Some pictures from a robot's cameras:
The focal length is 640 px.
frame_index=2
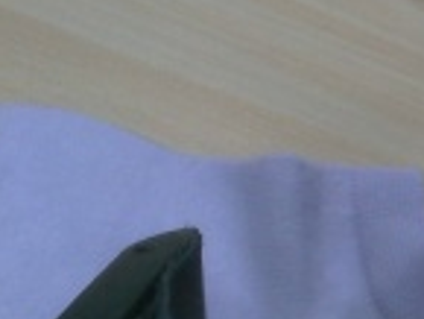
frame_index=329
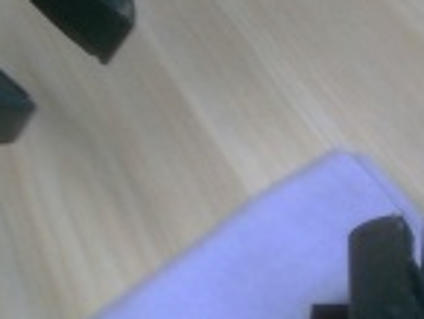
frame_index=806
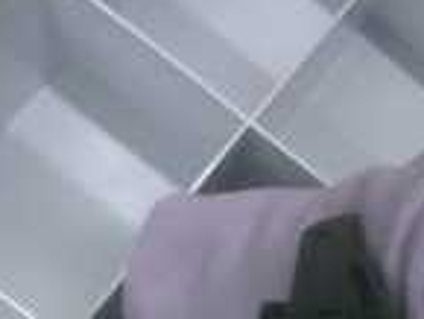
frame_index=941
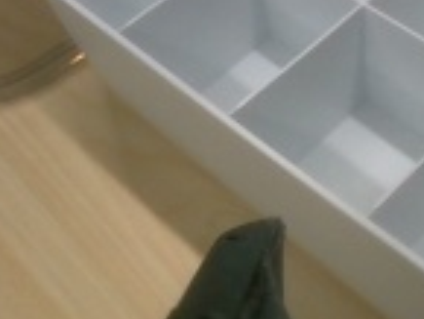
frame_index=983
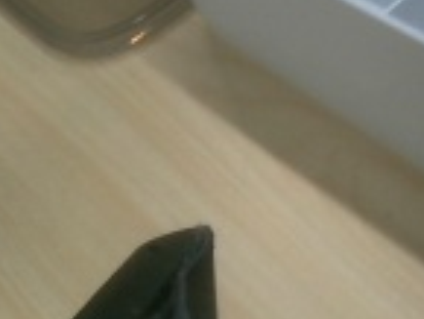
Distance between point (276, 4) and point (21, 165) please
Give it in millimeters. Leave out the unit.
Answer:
134
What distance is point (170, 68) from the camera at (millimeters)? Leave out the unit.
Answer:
302
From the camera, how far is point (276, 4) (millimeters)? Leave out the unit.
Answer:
221
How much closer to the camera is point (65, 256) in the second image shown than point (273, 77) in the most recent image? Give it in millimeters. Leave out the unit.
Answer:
83
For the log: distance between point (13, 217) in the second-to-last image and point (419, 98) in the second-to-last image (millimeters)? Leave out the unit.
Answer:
176
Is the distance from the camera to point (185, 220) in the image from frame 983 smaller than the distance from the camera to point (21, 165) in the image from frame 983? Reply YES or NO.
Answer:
YES.
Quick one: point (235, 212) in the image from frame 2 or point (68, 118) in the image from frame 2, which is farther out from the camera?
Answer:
point (68, 118) in the image from frame 2
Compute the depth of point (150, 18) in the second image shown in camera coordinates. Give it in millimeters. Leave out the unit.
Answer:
248
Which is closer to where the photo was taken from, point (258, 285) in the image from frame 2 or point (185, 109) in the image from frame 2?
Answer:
point (258, 285) in the image from frame 2
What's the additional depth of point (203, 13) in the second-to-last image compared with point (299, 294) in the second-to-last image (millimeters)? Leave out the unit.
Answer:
38
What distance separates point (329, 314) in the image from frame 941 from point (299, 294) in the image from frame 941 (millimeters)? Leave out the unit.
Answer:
14
